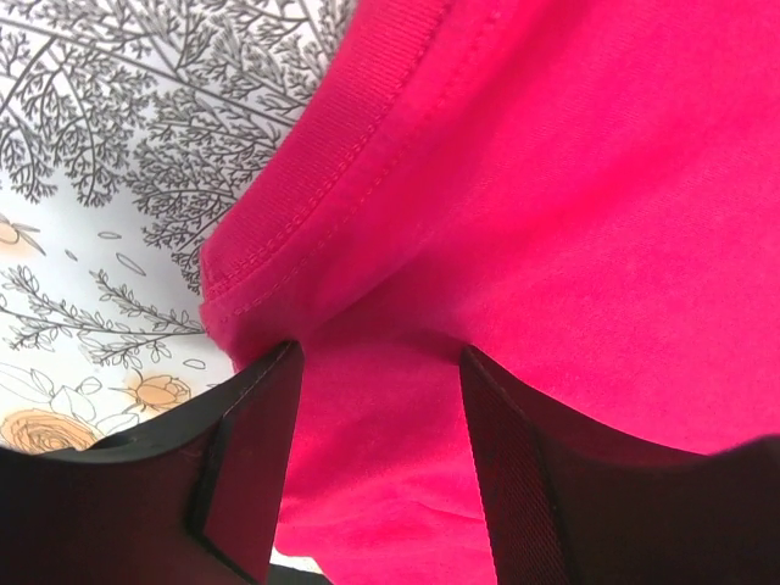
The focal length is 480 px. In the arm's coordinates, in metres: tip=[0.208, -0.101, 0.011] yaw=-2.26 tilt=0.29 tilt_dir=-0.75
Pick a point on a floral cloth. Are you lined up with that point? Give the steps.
Floral cloth: at (148, 109)
Going straight down, the gripper lands at: (376, 354)
Error right in the image ≈ -0.051 m
Error up in the image ≈ 0.073 m
Image right, in the arm's axes = (cos(yaw), sin(yaw)) = (cos(-2.26), sin(-2.26)) = (-0.636, -0.772)
Image up, in the arm's axes = (-sin(yaw), cos(yaw)) = (0.772, -0.636)
Move = error right * image right + error up * image up = -0.051 * (-0.636, -0.772) + 0.073 * (0.772, -0.636) = (0.089, -0.007) m
New position = tip + move = (0.208, -0.101) + (0.089, -0.007) = (0.297, -0.108) m
Distance to move = sqrt(0.089^2 + (-0.007)^2) = 0.089 m
Lined up (within 0.02 m)? 0.089 >= 0.02, so no
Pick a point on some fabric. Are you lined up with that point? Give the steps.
Fabric: at (538, 182)
Going straight down, the gripper lands at: (376, 354)
Error right in the image ≈ 0.040 m
Error up in the image ≈ 0.057 m
Image right, in the arm's axes = (cos(yaw), sin(yaw)) = (cos(-2.26), sin(-2.26)) = (-0.636, -0.772)
Image up, in the arm's axes = (-sin(yaw), cos(yaw)) = (0.772, -0.636)
Move = error right * image right + error up * image up = 0.040 * (-0.636, -0.772) + 0.057 * (0.772, -0.636) = (0.019, -0.067) m
New position = tip + move = (0.208, -0.101) + (0.019, -0.067) = (0.227, -0.168) m
Distance to move = sqrt(0.019^2 + (-0.067)^2) = 0.070 m
Lined up (within 0.02 m)? 0.070 >= 0.02, so no
